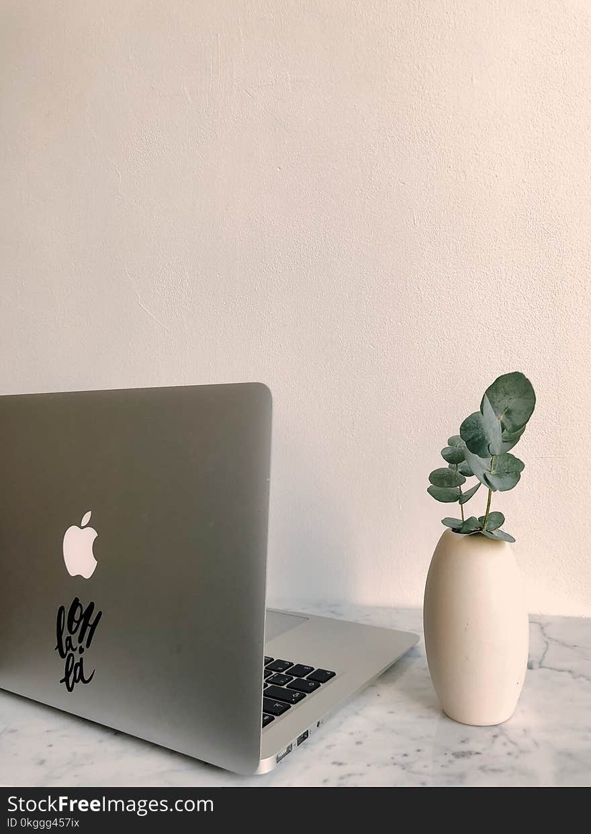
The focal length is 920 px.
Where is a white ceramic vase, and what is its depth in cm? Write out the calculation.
Location: (475, 628)
Edges: (470, 536), (482, 725)
Size in the image = √((482 − 470)² + (725 − 536)²) = 189 px
Actual size ≈ 13.3 cm
Depth = focal length × actual size ÷ size in the image = 920 × 13.3 ÷ 189 = 64.7 cm
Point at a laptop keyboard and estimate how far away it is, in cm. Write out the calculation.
Location: (289, 685)
Edges: (262, 702), (328, 669)
Size in the image = √((328 − 262)² + (702 − 669)²) = 74 px
Actual size ≈ 5.6 cm
Depth = focal length × actual size ÷ size in the image = 920 × 5.6 ÷ 74 = 69.6 cm
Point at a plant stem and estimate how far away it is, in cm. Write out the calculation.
Location: (489, 496)
Edges: (485, 529), (493, 454)
Size in the image = √((493 − 485)² + (529 − 454)²) = 75 px
Actual size ≈ 5.3 cm
Depth = focal length × actual size ÷ size in the image = 920 × 5.3 ÷ 75 = 65.0 cm
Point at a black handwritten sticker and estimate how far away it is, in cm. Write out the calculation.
Location: (75, 640)
Edges: (71, 691), (76, 596)
Size in the image = √((76 − 71)² + (691 − 596)²) = 95 px
Actual size ≈ 6.9 cm
Depth = focal length × actual size ÷ size in the image = 920 × 6.9 ÷ 95 = 66.8 cm
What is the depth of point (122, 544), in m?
0.639
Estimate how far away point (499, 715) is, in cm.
65.6
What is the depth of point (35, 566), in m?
0.694
